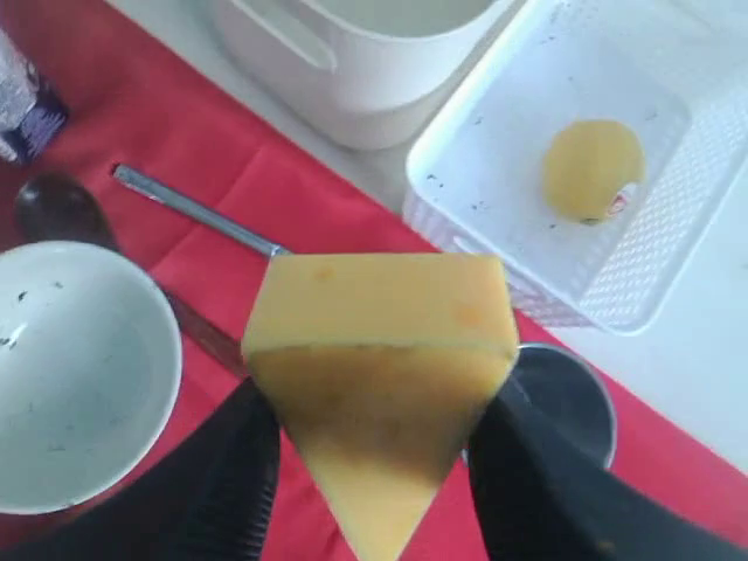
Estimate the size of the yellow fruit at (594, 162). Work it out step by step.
Physical size ≈ 6.1 cm
Opposite edges: (594, 120), (594, 222)
Apparent size = 222 - 120 = 102 px
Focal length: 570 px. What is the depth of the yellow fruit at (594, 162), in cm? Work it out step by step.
Distance = focal length × physical size / apparent size = 570 × 6.1 / 102 = 34.1 cm
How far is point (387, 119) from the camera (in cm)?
32.6
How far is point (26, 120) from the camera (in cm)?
33.1
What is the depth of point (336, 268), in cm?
11.0
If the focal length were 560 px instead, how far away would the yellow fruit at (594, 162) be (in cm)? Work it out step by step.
Distance = focal length × physical size / apparent size = 560 × 6.1 / 102 = 33.5 cm
